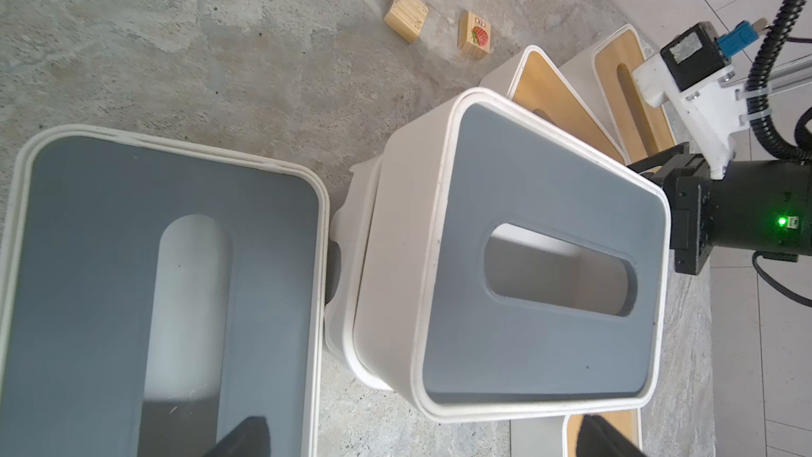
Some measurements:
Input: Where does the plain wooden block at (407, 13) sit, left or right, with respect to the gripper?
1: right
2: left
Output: 2
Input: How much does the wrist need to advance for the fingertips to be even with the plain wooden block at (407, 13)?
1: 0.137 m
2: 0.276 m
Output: 2
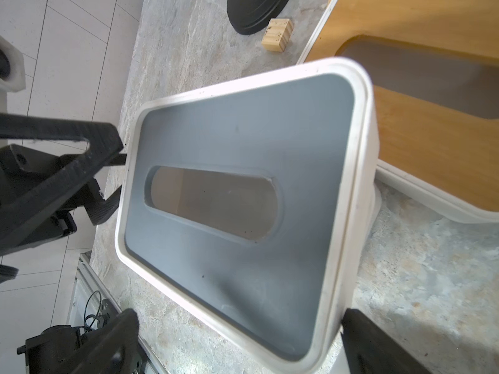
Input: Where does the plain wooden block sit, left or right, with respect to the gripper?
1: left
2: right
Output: 2
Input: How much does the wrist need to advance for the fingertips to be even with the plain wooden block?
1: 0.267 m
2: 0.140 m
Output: 1
